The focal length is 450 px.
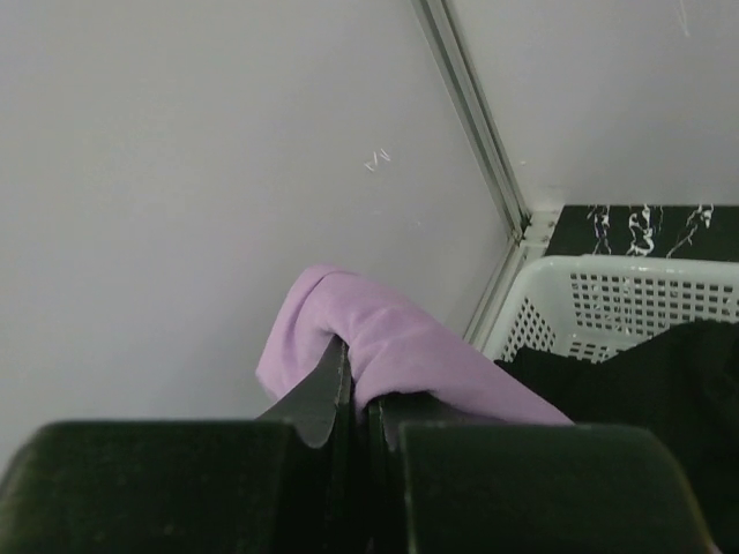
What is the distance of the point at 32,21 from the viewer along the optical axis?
0.261m

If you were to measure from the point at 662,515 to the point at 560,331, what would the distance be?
0.548m

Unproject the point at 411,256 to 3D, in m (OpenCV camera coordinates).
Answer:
(0.050, -0.030, 0.555)

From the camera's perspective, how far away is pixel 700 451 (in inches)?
13.52

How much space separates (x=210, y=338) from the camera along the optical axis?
366 millimetres

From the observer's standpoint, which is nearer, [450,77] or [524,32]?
[524,32]

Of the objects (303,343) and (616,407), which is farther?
(616,407)

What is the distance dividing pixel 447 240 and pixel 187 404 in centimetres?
38.6

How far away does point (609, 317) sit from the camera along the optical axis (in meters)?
0.501

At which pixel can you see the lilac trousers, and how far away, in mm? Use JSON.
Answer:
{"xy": [387, 337], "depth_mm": 111}

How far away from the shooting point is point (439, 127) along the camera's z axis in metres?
0.566

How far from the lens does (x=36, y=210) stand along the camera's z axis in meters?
0.272

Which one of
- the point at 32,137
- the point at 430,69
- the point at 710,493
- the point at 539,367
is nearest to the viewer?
the point at 32,137

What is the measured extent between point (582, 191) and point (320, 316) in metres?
0.624

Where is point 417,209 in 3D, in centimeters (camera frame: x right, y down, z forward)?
(5.7, -8.8, 55.2)

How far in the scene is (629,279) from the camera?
17.87 inches

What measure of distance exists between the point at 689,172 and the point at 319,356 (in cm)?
59.3

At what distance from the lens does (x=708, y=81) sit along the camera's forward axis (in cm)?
45.1
